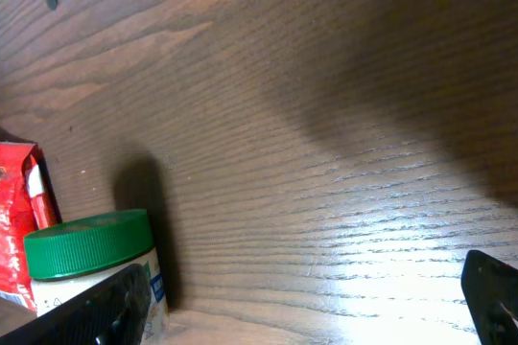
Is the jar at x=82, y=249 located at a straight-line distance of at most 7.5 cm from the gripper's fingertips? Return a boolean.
false
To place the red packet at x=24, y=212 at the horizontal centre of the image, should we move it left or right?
right
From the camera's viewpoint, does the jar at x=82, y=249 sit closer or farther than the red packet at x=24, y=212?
closer
